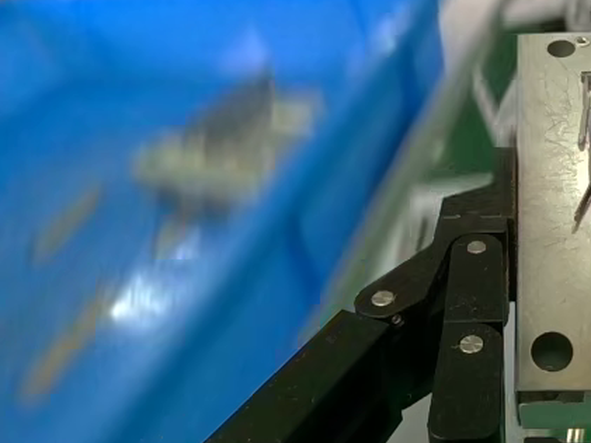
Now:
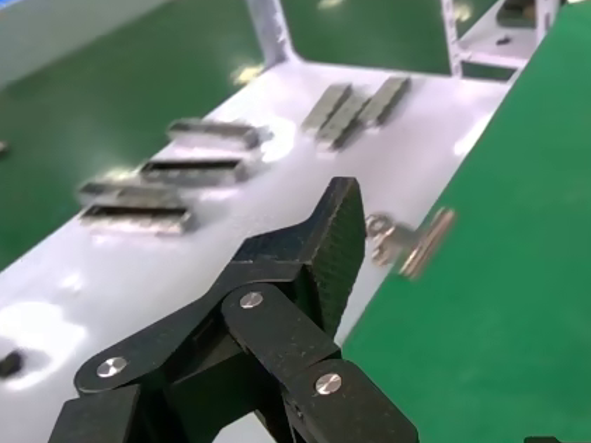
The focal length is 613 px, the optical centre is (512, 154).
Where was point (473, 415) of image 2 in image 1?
out of view
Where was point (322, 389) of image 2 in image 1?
on the gripper
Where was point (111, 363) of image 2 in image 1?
on the gripper
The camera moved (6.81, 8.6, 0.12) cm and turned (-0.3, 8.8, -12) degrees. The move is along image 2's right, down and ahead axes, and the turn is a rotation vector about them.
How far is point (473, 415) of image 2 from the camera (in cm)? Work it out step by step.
In image 1: out of view, so can't triangulate
Depth by eye ≈ 36.2 cm
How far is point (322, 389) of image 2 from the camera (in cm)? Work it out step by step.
In image 1: it moves with the camera, so can't triangulate
Depth by eye ≈ 8.7 cm
